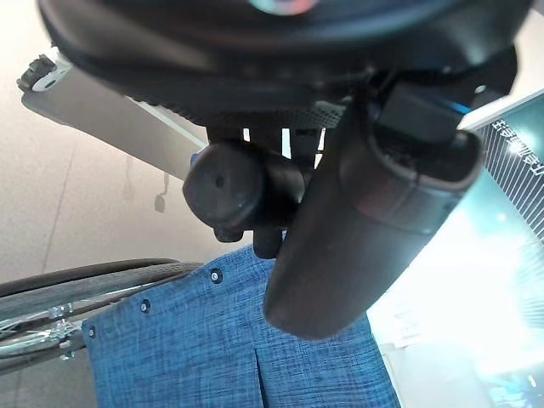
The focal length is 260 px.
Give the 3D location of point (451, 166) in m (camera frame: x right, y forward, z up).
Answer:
(0.033, 0.051, 0.009)

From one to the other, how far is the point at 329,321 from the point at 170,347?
223 millimetres

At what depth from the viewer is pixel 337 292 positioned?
2.53 inches

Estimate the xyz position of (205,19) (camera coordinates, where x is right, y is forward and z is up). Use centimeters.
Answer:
(-1.2, 3.9, 2.9)

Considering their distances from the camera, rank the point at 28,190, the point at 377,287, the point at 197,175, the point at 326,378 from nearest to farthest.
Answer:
the point at 377,287, the point at 197,175, the point at 326,378, the point at 28,190

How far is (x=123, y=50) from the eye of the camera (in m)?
0.042

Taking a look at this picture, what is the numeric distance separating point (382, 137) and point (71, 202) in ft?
3.125

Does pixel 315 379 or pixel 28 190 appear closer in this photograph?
pixel 315 379

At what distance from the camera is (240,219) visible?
0.278 ft

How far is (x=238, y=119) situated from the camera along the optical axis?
6.9 cm

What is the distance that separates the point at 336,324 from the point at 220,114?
64mm

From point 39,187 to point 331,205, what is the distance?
3.087ft

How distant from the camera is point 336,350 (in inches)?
7.05

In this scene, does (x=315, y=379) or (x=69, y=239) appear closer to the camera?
(x=315, y=379)

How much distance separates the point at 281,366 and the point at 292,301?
151 millimetres

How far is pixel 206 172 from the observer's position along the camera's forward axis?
0.088m

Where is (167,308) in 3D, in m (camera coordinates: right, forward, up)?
(-0.111, 0.245, -0.090)

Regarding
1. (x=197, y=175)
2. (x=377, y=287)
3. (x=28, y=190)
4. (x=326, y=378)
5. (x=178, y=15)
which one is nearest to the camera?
(x=178, y=15)

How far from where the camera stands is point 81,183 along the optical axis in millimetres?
800

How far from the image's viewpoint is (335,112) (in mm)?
63

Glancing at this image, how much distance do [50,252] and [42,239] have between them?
40 mm

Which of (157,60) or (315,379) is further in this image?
(315,379)

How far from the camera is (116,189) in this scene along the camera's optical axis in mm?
884
